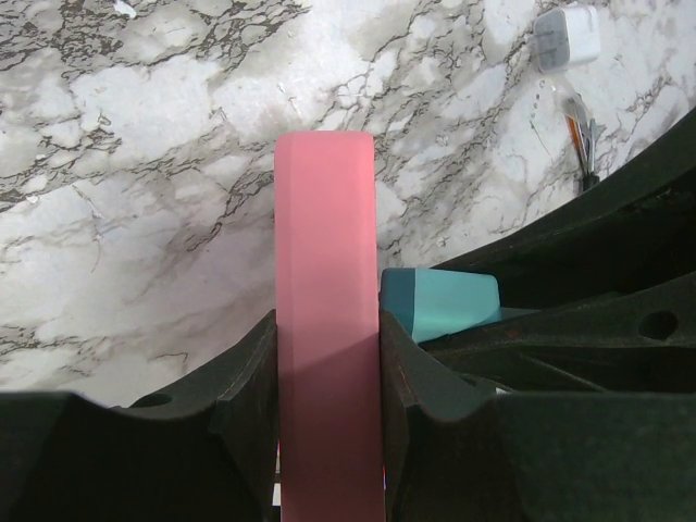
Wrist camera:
The difference in camera distance, the spot at (256, 63) minus the spot at (244, 468), is 132 mm.
In the comparison between the spot at (537, 257) and the spot at (137, 309), the closer to the camera is the spot at (537, 257).
The camera is separated from the spot at (33, 318) by 176 mm.
From the look of it, the spot at (639, 322) is 119 mm from the camera.
The spot at (631, 306) lies at roughly 122 mm from the camera.
